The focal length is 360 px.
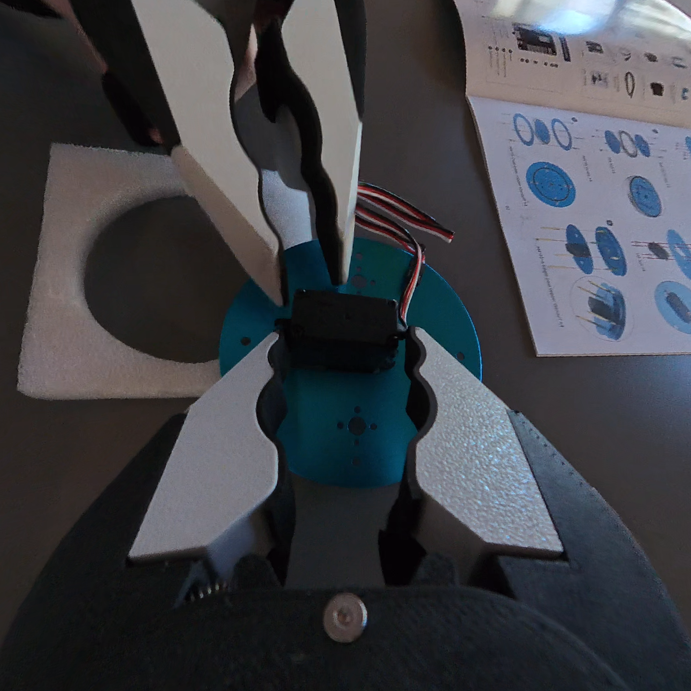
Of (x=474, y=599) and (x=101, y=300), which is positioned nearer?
(x=474, y=599)

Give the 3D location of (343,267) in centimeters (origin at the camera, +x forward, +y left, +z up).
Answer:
(16.0, 0.1, 3.3)

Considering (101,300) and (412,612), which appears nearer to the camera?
(412,612)

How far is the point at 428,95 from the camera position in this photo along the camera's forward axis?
0.28 m

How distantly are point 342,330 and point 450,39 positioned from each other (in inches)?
12.15

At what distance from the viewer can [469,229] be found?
23.3cm

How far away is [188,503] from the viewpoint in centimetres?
6.9

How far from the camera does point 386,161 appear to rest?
0.791 ft

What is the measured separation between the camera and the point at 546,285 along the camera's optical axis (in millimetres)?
227

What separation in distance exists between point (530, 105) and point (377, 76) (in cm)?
12.4

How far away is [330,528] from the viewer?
0.15m

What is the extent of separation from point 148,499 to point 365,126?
256mm

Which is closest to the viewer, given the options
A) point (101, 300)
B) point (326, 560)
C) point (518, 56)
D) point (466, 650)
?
point (466, 650)

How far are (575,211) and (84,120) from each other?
0.31m

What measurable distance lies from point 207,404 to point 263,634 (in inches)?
2.37

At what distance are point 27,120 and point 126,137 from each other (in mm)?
48

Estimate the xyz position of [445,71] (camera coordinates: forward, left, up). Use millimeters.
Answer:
(289, -77, 208)

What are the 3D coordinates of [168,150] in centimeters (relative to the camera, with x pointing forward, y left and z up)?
(12.3, 5.7, 6.3)

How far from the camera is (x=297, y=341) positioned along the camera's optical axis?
13.2cm

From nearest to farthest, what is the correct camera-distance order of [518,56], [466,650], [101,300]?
[466,650] → [101,300] → [518,56]

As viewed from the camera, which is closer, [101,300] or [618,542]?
[618,542]

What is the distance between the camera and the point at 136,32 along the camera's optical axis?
0.11m

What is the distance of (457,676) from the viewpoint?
4.2 cm
